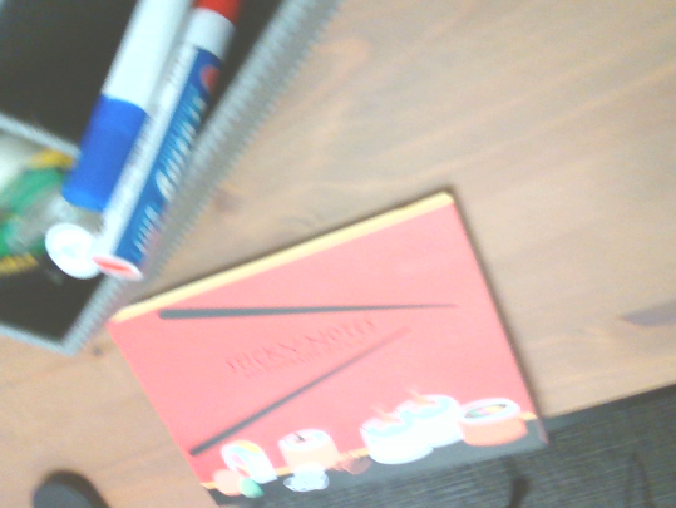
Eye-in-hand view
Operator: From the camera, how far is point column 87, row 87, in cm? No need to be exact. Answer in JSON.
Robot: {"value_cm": 26}
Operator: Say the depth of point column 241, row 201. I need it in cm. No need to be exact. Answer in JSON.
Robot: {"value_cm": 32}
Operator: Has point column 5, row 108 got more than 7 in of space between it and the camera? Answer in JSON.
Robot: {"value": true}
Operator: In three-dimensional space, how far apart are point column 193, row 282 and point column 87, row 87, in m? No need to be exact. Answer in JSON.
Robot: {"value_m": 0.11}
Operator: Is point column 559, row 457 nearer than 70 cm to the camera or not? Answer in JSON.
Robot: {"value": false}
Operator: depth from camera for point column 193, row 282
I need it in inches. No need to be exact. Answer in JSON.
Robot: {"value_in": 14}
